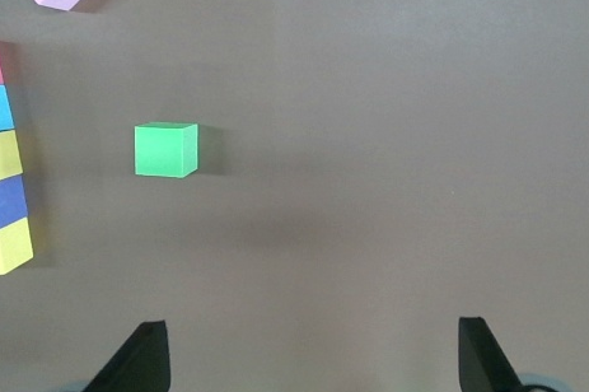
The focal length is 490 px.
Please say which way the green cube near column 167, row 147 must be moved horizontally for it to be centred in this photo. Right
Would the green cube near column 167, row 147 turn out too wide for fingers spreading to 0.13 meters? No
